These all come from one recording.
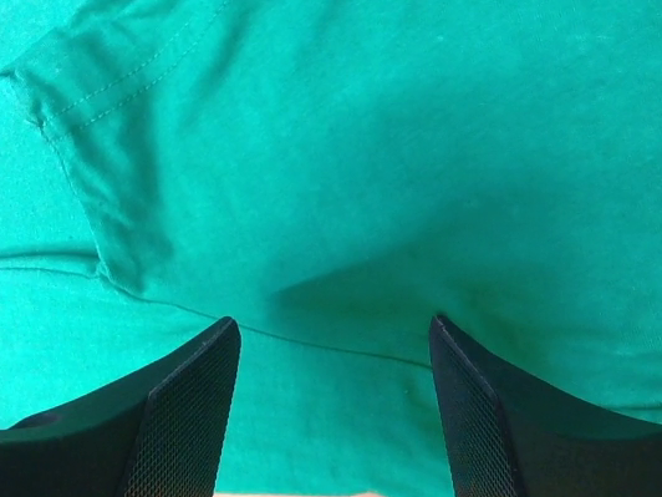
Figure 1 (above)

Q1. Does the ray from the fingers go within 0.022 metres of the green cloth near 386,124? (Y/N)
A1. N

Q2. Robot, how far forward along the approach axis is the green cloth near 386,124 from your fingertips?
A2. 0.04 metres

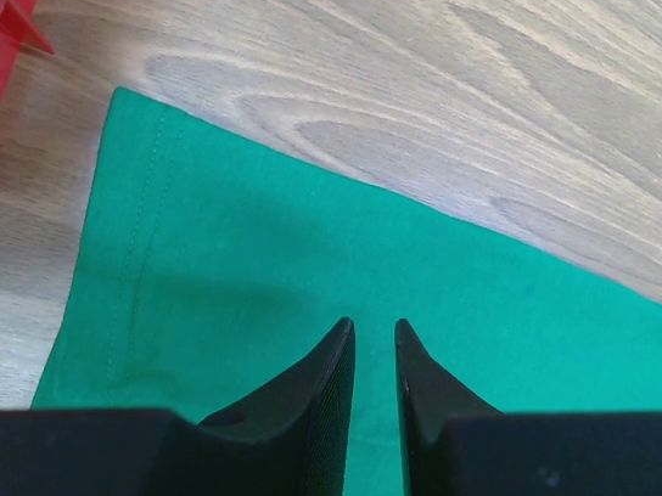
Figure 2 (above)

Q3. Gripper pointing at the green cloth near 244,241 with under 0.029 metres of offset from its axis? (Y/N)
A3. N

